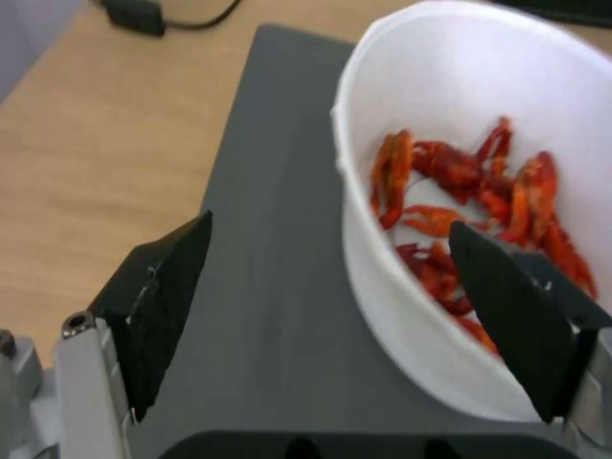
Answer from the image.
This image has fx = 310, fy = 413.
Query: In this picture, how far from the camera is the surface at (458, 203) (mm)? Number only.
Result: 277
Query: Can you tell how far the surface at (329, 237) is from the camera (mm)? Number only.
Result: 255
Query: What distance is the surface at (116, 104) from the camera at (mm)? Number only.
Result: 289
